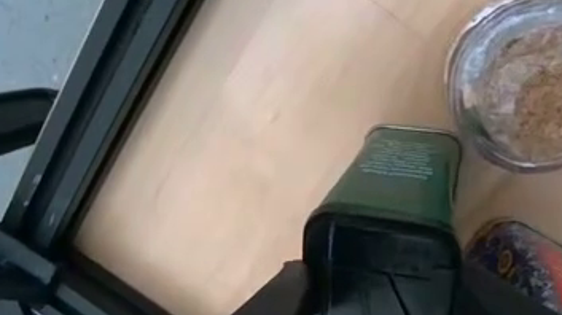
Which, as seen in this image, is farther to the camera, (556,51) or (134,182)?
(134,182)

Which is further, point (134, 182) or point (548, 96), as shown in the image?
point (134, 182)

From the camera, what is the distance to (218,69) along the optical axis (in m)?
0.182

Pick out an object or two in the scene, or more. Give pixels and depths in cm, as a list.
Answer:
- dark spice box (376, 282): 9.7 cm

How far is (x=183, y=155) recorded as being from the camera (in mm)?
194

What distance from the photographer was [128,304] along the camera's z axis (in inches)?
8.27

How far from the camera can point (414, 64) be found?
164 mm

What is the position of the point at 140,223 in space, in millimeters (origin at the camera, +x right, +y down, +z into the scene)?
(-54, 26, 207)

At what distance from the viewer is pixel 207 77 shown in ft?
0.601

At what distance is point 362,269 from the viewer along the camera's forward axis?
9.7 centimetres

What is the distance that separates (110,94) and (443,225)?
4.75 inches

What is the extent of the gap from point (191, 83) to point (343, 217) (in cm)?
10.5

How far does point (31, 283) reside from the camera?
0.638 feet

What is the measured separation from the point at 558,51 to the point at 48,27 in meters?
1.225

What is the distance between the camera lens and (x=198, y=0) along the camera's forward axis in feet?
0.570

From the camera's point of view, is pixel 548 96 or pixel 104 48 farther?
pixel 104 48

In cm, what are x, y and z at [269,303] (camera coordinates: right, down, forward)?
(-0.2, 2.3, 8.1)

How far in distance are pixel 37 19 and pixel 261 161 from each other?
1142 mm
